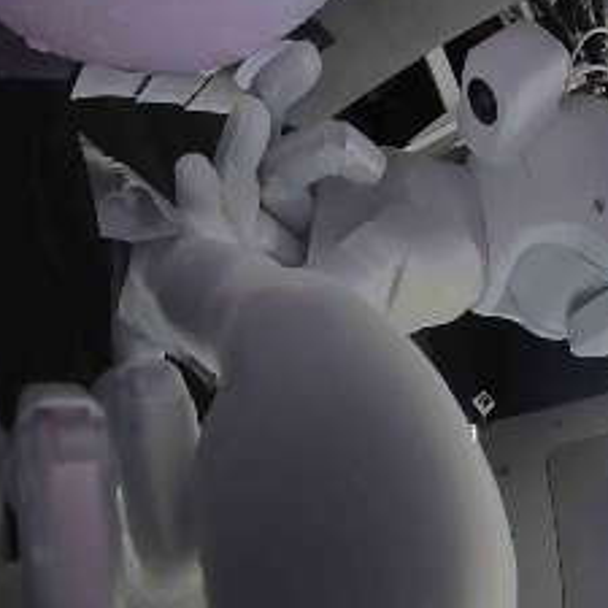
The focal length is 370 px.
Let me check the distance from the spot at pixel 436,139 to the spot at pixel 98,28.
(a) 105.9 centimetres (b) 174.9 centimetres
b
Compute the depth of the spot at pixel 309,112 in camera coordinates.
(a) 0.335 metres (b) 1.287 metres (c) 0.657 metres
c
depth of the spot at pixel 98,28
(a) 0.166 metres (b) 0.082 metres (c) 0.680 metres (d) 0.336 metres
b
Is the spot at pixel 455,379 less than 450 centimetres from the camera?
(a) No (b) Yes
b
